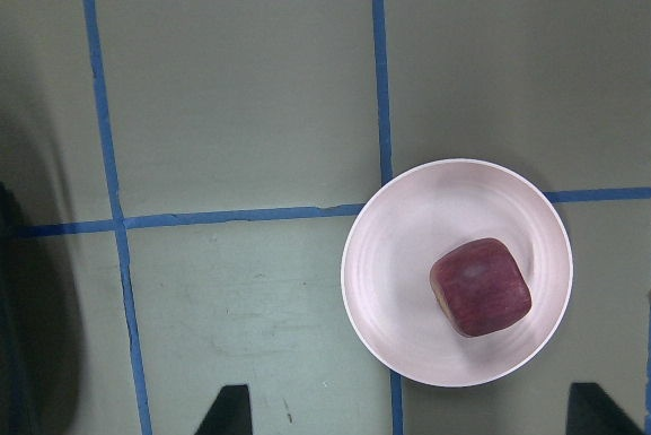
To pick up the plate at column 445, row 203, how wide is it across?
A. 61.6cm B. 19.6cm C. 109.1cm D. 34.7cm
B
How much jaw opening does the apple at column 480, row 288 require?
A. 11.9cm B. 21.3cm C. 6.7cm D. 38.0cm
C
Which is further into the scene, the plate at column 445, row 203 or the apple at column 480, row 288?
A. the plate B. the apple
A
